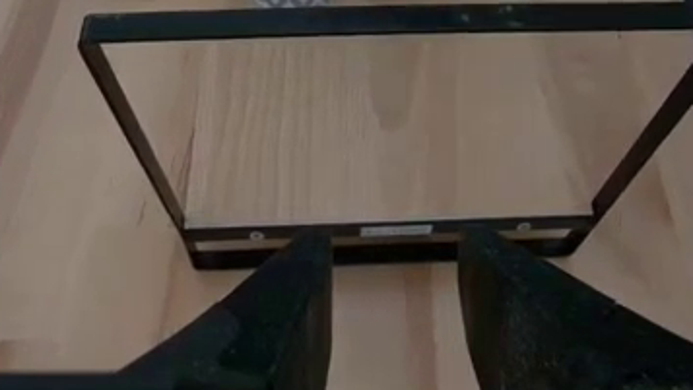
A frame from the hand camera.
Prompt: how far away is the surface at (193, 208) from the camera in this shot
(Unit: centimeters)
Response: 30.5 cm, roughly.

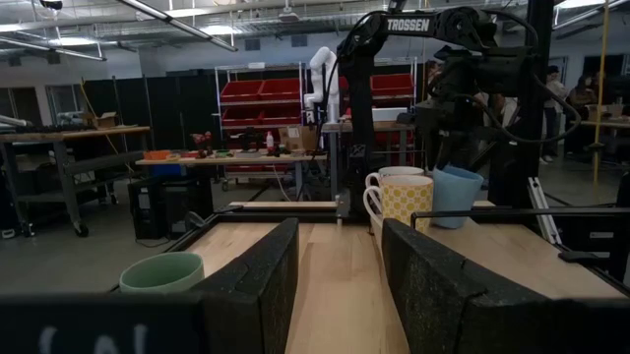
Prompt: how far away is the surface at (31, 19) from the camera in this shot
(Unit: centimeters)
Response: 434.6 cm, roughly.

